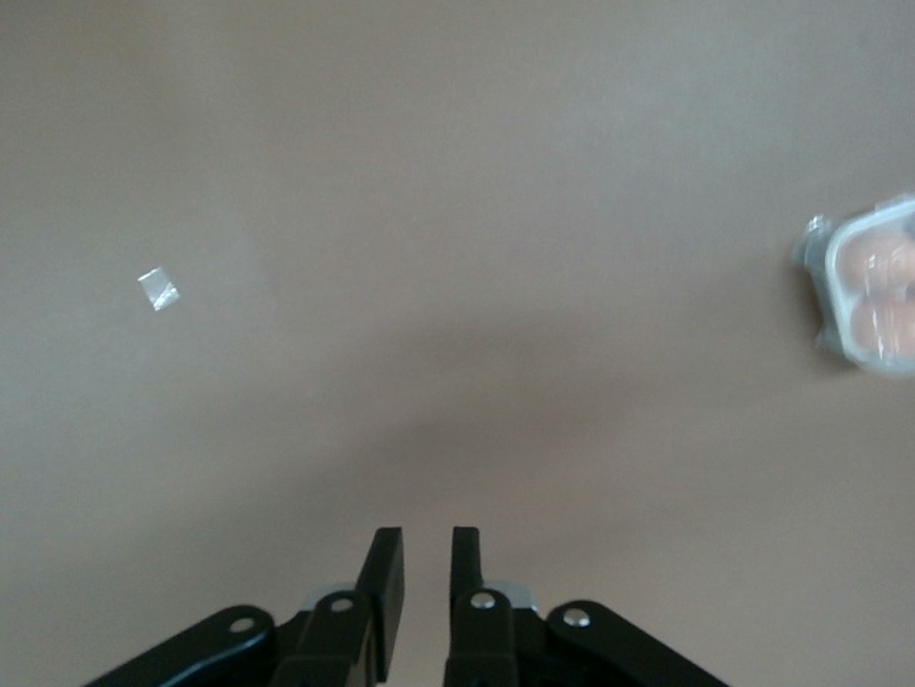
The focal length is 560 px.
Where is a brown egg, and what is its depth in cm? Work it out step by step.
Pixel: (875, 261)
Edge pixels: (876, 232), (876, 292)
Span in the image = 292 - 232 = 60 px
True span ~ 4.0 cm
Depth = focal length * true span / span in the image = 560 * 4.0 / 60 = 37.3 cm
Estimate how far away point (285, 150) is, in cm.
41.7
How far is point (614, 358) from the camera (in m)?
0.422
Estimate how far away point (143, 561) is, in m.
0.503
